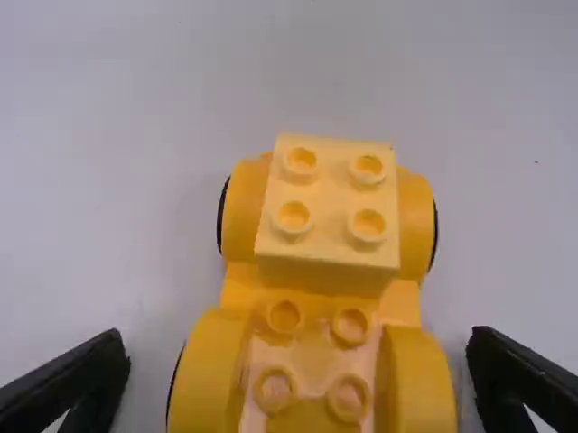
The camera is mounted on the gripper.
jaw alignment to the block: 0.01 m right, 0.04 m up
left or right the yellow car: left
